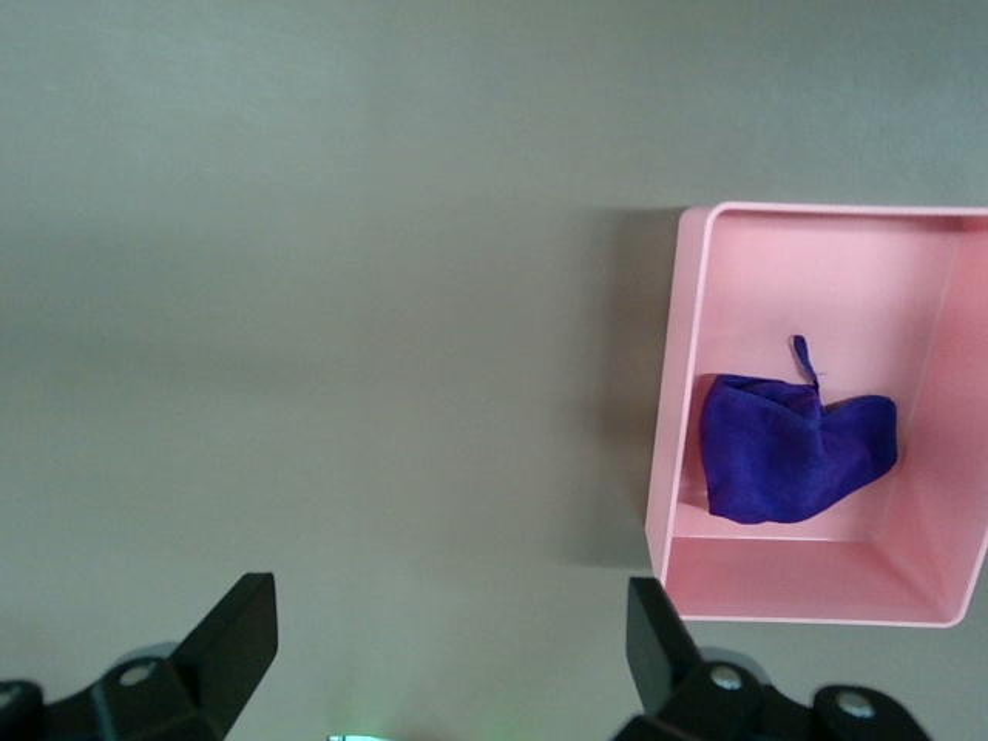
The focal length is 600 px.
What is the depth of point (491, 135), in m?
0.45
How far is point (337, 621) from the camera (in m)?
0.61
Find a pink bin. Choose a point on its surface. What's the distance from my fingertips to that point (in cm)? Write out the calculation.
Where the fingertips would meet: at (458, 590), depth ≈ 16.4 cm
Pink bin: at (883, 286), depth ≈ 48.2 cm
Forward = object depth - fingertip depth = 48.2 - 16.4 = 31.8 cm
Right of the fingertips ≈ 32.5 cm
Down from the fingertips ≈ -13.0 cm
Total distance = √(forward² + right² + down²) = √(31.8² + 32.5² + (-13.0)²) = 47.3 cm
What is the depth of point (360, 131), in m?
0.45
